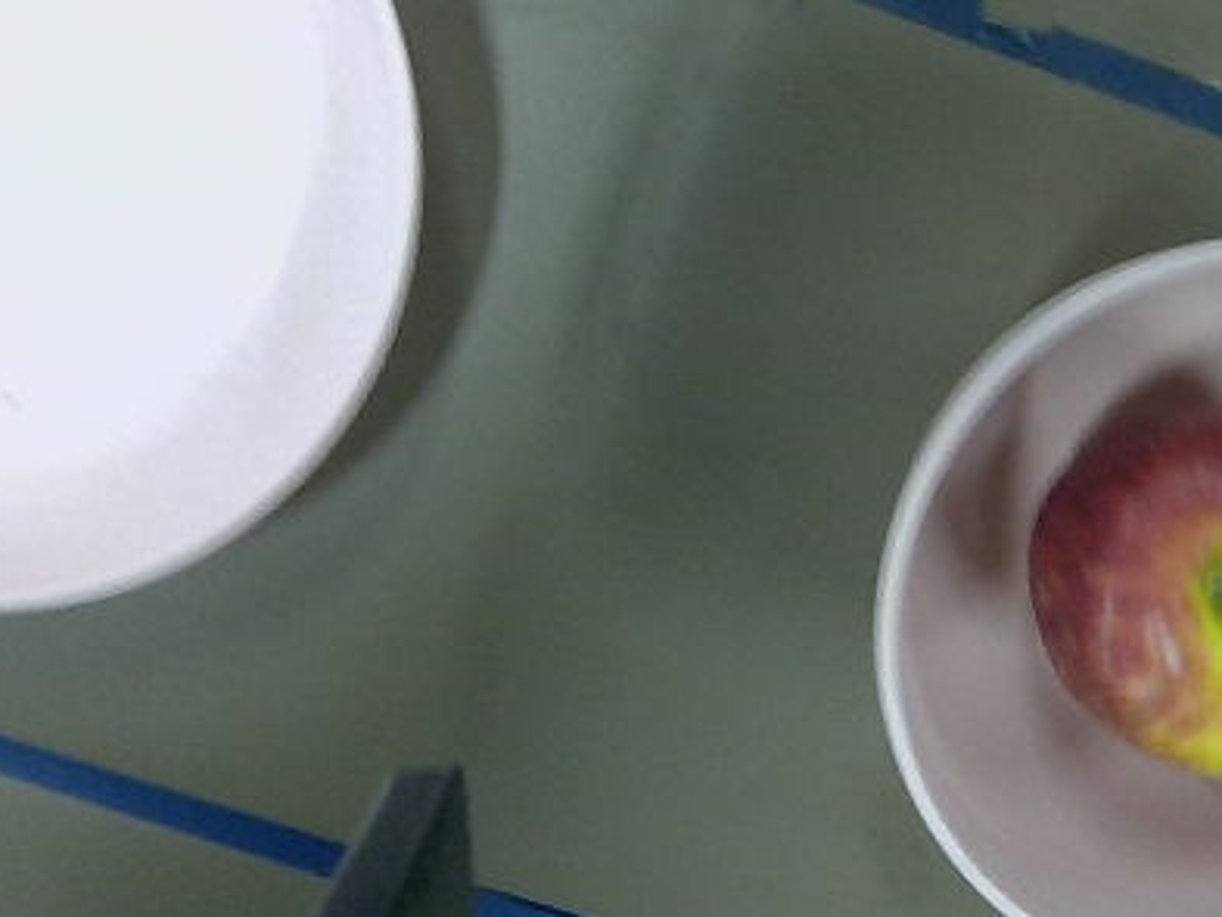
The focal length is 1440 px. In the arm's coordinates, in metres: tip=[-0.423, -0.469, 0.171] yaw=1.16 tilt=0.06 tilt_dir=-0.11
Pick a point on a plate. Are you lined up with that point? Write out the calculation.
Plate: at (104, 116)
Spot straight below the gripper: (826, 405)
Error right in the picture ≈ -0.158 m
Error up in the picture ≈ 0.067 m
Picture right, in the arm's axes = (cos(yaw), sin(yaw)) = (cos(1.16), sin(1.16)) = (0.399, 0.917)
Picture up, in the arm's axes = (-sin(yaw), cos(yaw)) = (-0.917, 0.399)
Move = error right * picture right + error up * picture up = -0.158 * (0.399, 0.917) + 0.067 * (-0.917, 0.399) = (-0.124, -0.118) m
New position = tip + move = (-0.423, -0.469) + (-0.124, -0.118) = (-0.547, -0.587) m
Length of the move = sqrt((-0.124)^2 + (-0.118)^2) = 0.171 m
Lined up (within 0.02 m)? 0.171 >= 0.02, so no
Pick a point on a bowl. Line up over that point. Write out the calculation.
Bowl: at (1183, 881)
Spot straight below the gripper: (826, 405)
Error right in the picture ≈ 0.074 m
Error up in the picture ≈ -0.095 m
Picture right, in the arm's axes = (cos(yaw), sin(yaw)) = (cos(1.16), sin(1.16)) = (0.399, 0.917)
Picture up, in the arm's axes = (-sin(yaw), cos(yaw)) = (-0.917, 0.399)
Move = error right * picture right + error up * picture up = 0.074 * (0.399, 0.917) + (-0.095) * (-0.917, 0.399) = (0.117, 0.030) m
New position = tip + move = (-0.423, -0.469) + (0.117, 0.030) = (-0.306, -0.439) m
Length of the move = sqrt(0.117^2 + 0.030^2) = 0.121 m
Lined up before moving (within 0.02 m)? 0.121 >= 0.02, so no
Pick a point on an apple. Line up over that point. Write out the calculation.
Apple: at (1208, 554)
Spot straight below the gripper: (826, 405)
Error right in the picture ≈ 0.068 m
Error up in the picture ≈ -0.013 m
Picture right, in the arm's axes = (cos(yaw), sin(yaw)) = (cos(1.16), sin(1.16)) = (0.399, 0.917)
Picture up, in the arm's axes = (-sin(yaw), cos(yaw)) = (-0.917, 0.399)
Move = error right * picture right + error up * picture up = 0.068 * (0.399, 0.917) + (-0.013) * (-0.917, 0.399) = (0.039, 0.057) m
New position = tip + move = (-0.423, -0.469) + (0.039, 0.057) = (-0.384, -0.412) m
Length of the move = sqrt(0.039^2 + 0.057^2) = 0.069 m
Lined up before moving (within 0.02 m)? 0.069 >= 0.02, so no
